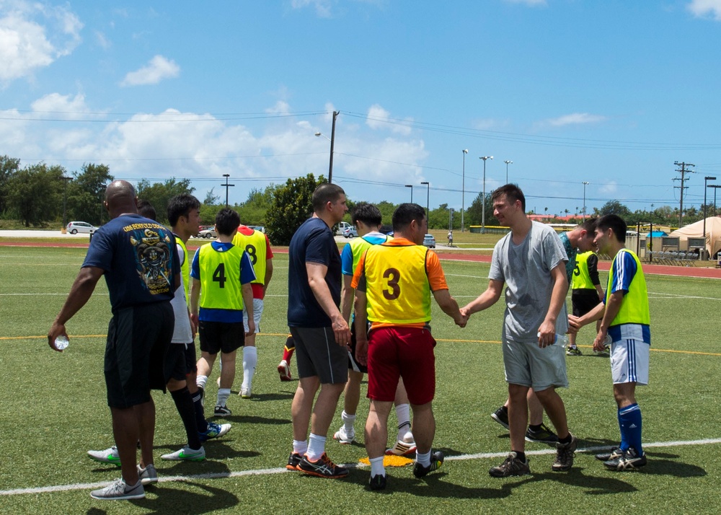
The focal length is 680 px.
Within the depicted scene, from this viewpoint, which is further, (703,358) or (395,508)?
(703,358)

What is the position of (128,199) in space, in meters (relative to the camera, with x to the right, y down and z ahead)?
(-1.65, -0.41, 4.85)

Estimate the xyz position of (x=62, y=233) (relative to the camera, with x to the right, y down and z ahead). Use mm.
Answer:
(-33389, -2705, 76250)

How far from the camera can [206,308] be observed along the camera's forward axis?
6.80 meters

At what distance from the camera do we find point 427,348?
194 inches

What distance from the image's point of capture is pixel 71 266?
27.5 metres

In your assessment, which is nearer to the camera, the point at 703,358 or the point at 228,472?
the point at 228,472

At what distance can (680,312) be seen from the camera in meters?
16.4

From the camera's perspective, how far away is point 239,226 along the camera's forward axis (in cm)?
746

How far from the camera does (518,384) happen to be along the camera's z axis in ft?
17.2

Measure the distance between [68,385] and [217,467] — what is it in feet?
11.4

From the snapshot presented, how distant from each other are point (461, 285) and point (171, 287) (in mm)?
18656

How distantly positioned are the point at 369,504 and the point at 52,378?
529 cm

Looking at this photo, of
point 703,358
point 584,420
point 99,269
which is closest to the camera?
point 99,269

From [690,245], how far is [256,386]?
176ft

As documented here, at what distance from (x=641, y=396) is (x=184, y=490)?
5.29 metres

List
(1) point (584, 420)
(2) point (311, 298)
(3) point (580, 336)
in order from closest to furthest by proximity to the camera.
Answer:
(2) point (311, 298) < (1) point (584, 420) < (3) point (580, 336)

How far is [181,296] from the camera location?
5582mm

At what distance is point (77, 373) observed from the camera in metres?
8.53

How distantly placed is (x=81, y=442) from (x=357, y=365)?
2.42 metres

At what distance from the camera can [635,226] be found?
7650cm

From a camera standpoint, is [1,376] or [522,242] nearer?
[522,242]

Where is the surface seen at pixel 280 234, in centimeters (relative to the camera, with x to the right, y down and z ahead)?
(-750, -212, 6353)
